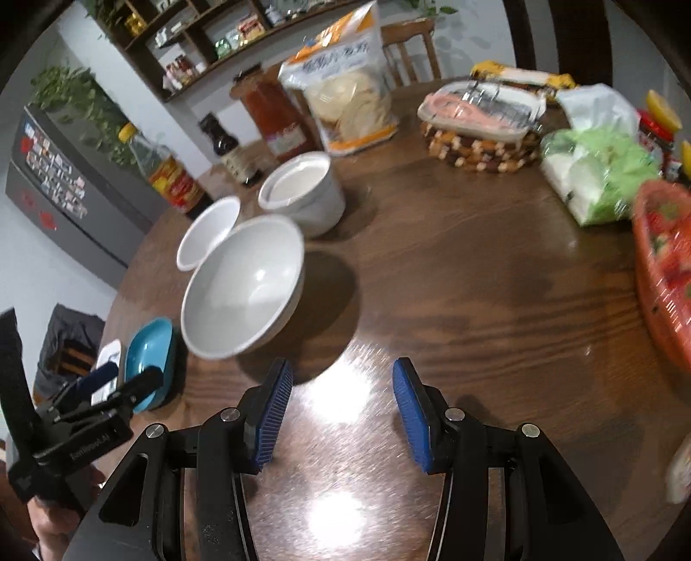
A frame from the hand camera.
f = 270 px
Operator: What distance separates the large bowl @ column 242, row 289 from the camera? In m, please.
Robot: 0.271 m
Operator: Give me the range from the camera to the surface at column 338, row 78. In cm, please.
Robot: 26.1 cm
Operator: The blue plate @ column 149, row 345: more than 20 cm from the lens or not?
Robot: Yep
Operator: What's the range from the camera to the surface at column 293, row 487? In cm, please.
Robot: 16.6 cm
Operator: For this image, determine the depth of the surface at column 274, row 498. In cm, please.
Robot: 16.5 cm
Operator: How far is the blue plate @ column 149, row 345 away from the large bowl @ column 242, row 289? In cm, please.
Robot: 20.3 cm
